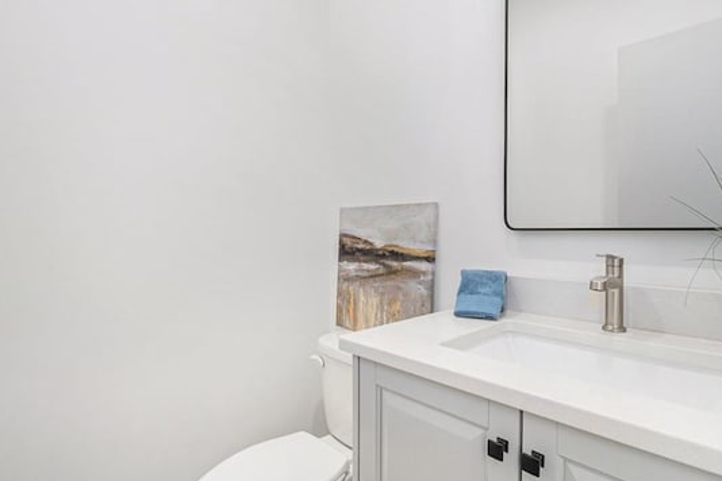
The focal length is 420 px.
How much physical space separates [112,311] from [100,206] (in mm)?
328

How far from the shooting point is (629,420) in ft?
1.67

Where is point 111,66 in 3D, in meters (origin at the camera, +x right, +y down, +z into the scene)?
(-0.76, -0.53, 1.33)

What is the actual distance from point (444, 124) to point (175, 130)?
2.97 feet

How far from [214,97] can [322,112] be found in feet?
1.52

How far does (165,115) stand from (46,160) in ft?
1.18

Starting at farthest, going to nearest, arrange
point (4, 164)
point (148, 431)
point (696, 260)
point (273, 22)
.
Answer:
point (273, 22) → point (148, 431) → point (4, 164) → point (696, 260)

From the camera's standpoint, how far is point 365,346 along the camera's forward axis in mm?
892

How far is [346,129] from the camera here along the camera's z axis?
5.68ft

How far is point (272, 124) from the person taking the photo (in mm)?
1670

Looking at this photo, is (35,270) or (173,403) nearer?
(35,270)

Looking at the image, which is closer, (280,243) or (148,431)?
(148,431)

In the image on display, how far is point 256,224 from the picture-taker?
5.34 ft

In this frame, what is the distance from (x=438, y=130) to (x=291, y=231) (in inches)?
28.6

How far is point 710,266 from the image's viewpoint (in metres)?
0.87

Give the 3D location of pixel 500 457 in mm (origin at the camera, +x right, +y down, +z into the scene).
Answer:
(226, 349, 653)

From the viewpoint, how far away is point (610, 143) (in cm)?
102

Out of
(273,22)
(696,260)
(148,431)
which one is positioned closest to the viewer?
(696,260)

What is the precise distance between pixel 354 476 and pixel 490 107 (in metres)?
1.07

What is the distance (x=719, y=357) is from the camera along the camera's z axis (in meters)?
0.74

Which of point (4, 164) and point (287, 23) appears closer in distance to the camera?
point (4, 164)

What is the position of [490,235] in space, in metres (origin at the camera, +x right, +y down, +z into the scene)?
(0.40, -0.01, 1.25)

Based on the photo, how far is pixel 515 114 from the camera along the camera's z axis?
3.88 ft
